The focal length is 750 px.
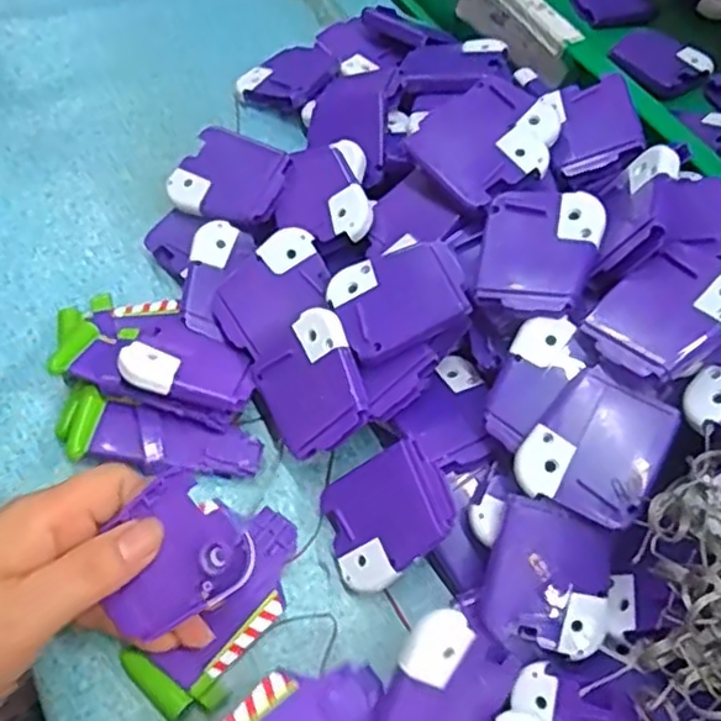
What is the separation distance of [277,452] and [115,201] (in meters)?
0.194

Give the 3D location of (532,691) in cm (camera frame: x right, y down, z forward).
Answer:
(7.0, 13.4, 30.2)

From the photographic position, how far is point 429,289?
1.134 ft

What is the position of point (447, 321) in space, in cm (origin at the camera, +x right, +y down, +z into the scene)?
(4.0, -1.8, 34.2)

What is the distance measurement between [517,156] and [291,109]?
0.587ft

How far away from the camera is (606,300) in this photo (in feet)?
1.069

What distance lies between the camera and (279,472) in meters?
0.367

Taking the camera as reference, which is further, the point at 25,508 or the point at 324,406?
the point at 324,406

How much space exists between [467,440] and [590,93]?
0.202 meters

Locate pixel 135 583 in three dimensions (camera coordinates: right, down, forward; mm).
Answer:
(-89, 88, 297)

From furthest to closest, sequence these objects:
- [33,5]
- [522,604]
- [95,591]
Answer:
[33,5]
[522,604]
[95,591]

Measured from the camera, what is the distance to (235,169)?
41.2cm

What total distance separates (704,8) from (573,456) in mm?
441

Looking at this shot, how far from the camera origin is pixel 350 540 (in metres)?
0.340

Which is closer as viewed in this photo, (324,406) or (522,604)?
(522,604)

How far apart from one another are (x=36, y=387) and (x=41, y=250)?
0.091m

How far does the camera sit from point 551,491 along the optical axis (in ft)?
1.012

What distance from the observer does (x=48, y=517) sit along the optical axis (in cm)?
28.3

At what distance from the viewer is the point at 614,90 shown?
396 mm

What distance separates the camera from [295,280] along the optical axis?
38.0cm

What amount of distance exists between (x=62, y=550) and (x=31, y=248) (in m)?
0.213

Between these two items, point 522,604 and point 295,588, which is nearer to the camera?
point 522,604

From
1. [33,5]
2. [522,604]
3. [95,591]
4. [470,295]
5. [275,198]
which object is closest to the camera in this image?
[95,591]
